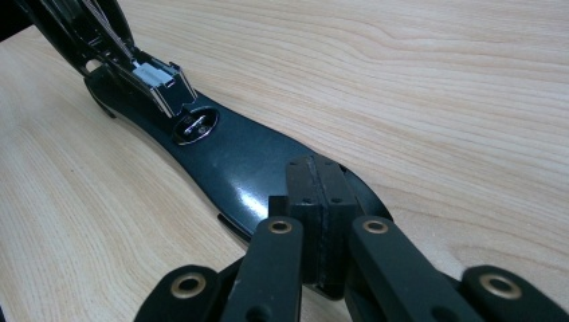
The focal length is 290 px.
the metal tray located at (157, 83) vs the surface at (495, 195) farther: the metal tray located at (157, 83)
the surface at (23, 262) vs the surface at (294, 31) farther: the surface at (294, 31)
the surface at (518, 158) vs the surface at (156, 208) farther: the surface at (156, 208)
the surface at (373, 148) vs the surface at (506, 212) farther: the surface at (373, 148)
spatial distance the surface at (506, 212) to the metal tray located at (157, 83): 156mm
